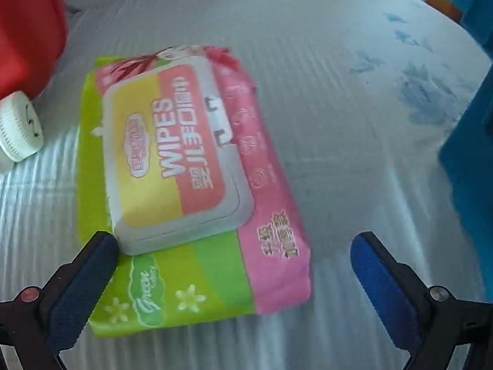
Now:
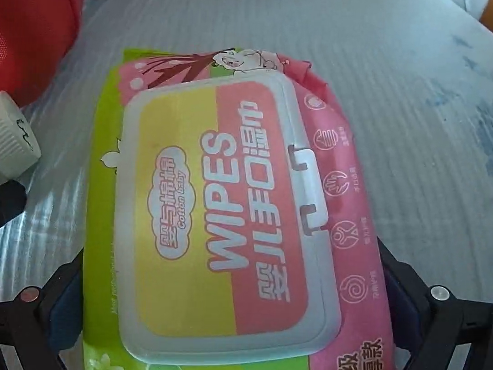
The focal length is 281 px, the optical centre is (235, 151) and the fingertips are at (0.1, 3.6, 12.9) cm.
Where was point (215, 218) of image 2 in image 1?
[163, 147]
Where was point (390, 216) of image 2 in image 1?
[313, 156]
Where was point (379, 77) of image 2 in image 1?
[308, 55]
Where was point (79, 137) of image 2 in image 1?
[72, 122]
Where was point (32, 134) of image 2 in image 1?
[37, 122]
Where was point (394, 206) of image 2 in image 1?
[317, 148]
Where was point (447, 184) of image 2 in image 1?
[366, 130]
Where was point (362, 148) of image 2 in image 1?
[289, 109]
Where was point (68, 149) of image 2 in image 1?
[64, 132]
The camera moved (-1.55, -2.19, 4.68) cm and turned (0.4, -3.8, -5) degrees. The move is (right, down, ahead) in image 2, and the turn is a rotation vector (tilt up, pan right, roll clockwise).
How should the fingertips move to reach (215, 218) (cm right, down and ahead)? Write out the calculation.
Same point in image 1: (163, 147)
Lens distortion: small
Corrected for the turn = (163, 147) rotated by (-0.4, 3.8, 5) degrees = (183, 144)
Disparity in y = 144 - 218 = -74 px
Pixels from centre = 144 - 151 = -7 px
Depth = (focal length * move down - pixels from centre * move ahead) / disparity = (281 * (-2.19) - (-7) * 4.68) / (-74) = (-615.39 - (-32.76)) / (-74) = -582.63 / (-74) = 7.9 cm
Right of the camera = (x - centre x) * depth / focal length = (215 - 235) * 7.9 / 281 = -0.6 cm
Down from the camera = (y - centre y) * depth / focal length = (218 - 151) * 7.9 / 281 = 1.9 cm
Offset = (right, down, depth) - fingertips = (-0.6, 1.9, 7.9) - (0.1, 3.6, 12.9) = (-0.7, -1.7, -5.0) cm
Would the fingertips close on that exact spot? no
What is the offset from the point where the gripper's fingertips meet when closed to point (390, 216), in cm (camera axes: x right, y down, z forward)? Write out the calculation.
Same point in image 1: (313, 156)
Lens distortion: too large to triangulate
Depth ≈ 11.5 cm
Right of the camera ≈ 7.3 cm
Down from the camera ≈ 3.1 cm
Offset = (right, down, depth) - fingertips = (7.3, 3.1, 11.5) - (0.1, 3.6, 12.9) = (7.2, -0.5, -1.4) cm
Would the fingertips close on that exact spot? no
